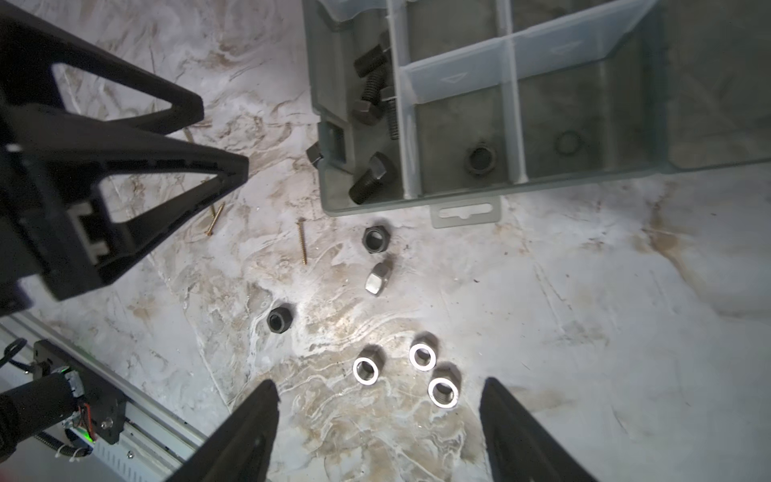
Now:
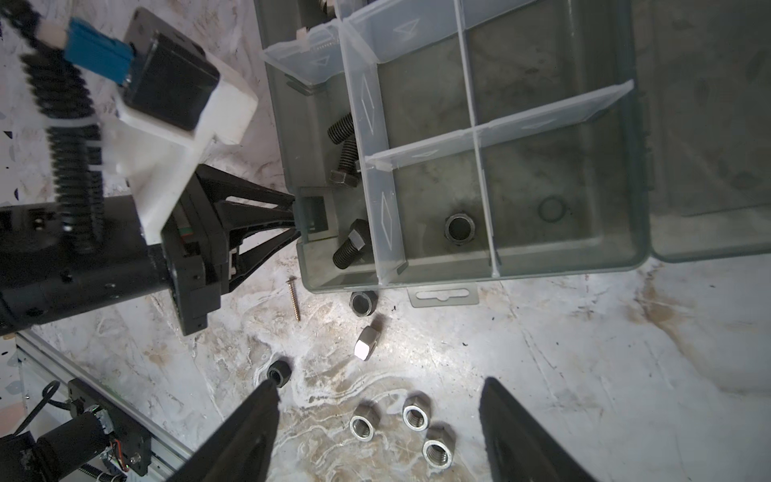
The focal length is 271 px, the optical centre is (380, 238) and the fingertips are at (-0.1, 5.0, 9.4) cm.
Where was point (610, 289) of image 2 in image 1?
[619, 220]
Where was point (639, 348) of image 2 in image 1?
[645, 276]
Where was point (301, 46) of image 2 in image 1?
out of view
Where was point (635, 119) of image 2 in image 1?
[658, 33]
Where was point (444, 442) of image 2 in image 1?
[451, 380]
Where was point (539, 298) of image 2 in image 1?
[552, 231]
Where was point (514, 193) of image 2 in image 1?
[533, 127]
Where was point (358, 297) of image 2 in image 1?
[370, 235]
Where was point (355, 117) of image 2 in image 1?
[393, 32]
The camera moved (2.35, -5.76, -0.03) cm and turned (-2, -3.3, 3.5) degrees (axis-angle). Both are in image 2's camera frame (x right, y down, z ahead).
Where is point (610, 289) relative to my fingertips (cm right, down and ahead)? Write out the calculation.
Match in image 1: (619, 220)
Lens distortion: small
Without the rotation = (619, 220) rotated by (2, 3.3, -3.5) degrees = (647, 193)
Disparity in y = 193 - 289 = -96 px
Pixels from centre = 193 - 238 = -45 px
Depth = (focal length * move down - pixels from centre * move ahead) / disparity = (271 * (-5.76) - (-45) * (-0.03)) / (-96) = (-1560.96 - 1.35) / (-96) = -1562.31 / (-96) = 16.3 cm
Right of the camera ~ 13.9 cm
Down from the camera ~ 2.9 cm
From the fingertips = (right, down, depth) - fingertips = (13.9, 2.9, 16.3) - (-0.1, 5.0, 9.4) = (14.0, -2.1, 6.9) cm
Between the fingers? no
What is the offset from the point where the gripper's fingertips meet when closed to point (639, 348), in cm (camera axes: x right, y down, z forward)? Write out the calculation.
Match in image 1: (645, 276)
Lens distortion: small
Without the rotation = (645, 276) rotated by (2, 3.3, -3.5) degrees = (678, 251)
Disparity in y = 251 - 348 = -97 px
Pixels from centre = 251 - 238 = 13 px
Depth = (focal length * move down - pixels from centre * move ahead) / disparity = (271 * (-5.76) - 13 * (-0.03)) / (-97) = (-1560.96 - (-0.39)) / (-97) = -1560.57 / (-97) = 16.1 cm
Right of the camera ~ 15.5 cm
Down from the camera ~ 6.1 cm
From the fingertips = (right, down, depth) - fingertips = (15.5, 6.1, 16.1) - (-0.1, 5.0, 9.4) = (15.6, 1.1, 6.7) cm
Between the fingers? no
